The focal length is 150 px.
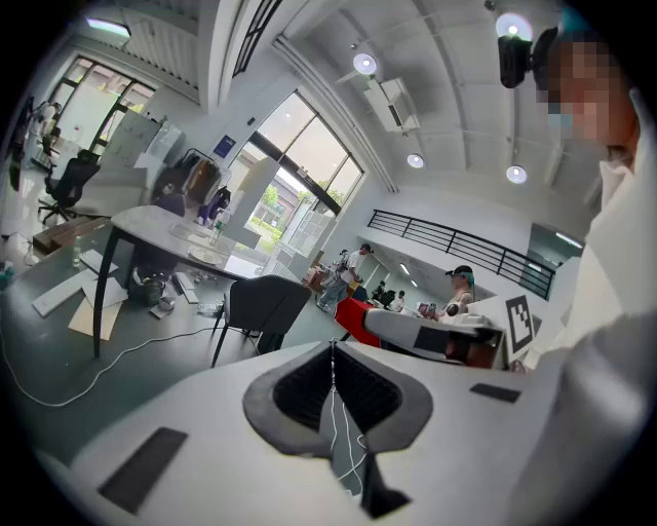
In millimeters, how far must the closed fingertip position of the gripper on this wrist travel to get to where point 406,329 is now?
59

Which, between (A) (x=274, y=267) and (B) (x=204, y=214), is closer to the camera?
(A) (x=274, y=267)

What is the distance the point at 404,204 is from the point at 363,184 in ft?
5.46

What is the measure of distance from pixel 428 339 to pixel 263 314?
0.83 metres

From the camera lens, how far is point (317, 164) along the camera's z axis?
424.1 centimetres

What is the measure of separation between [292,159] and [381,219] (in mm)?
3684

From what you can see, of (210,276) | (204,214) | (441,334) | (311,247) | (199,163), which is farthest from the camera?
(311,247)

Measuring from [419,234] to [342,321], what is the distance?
419.5cm

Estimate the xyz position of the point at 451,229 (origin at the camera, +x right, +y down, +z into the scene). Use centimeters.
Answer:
(353.8, -96.7, 380.9)

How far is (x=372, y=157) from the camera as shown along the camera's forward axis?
15.148ft

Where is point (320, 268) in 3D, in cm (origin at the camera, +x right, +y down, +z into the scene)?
(-29.1, 18.6, 466.8)

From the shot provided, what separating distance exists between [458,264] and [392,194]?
3.64 meters

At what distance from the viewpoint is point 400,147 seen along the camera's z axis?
4485mm

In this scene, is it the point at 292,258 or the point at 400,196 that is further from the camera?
the point at 400,196

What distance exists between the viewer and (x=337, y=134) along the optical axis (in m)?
4.05

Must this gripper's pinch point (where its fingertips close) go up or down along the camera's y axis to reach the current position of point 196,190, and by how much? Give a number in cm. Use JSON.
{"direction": "up", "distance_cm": 143.2}

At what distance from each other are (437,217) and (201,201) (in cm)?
618.3

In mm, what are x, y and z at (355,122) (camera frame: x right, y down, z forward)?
(716, -3963, 3463)

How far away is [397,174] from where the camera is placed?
5.66 metres

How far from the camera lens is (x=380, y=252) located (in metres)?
6.26

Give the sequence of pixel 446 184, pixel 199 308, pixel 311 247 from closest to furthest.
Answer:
1. pixel 199 308
2. pixel 311 247
3. pixel 446 184

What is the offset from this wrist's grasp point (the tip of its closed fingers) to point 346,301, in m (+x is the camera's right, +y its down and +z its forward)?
(0.166, 0.370, 1.531)

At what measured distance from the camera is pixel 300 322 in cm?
236.8

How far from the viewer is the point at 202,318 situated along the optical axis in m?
1.07

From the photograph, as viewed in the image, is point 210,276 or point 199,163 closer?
point 210,276

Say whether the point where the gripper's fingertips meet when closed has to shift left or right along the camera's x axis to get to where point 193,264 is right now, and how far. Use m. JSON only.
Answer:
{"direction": "left", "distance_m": 0.609}

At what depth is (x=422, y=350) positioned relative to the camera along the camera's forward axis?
110mm
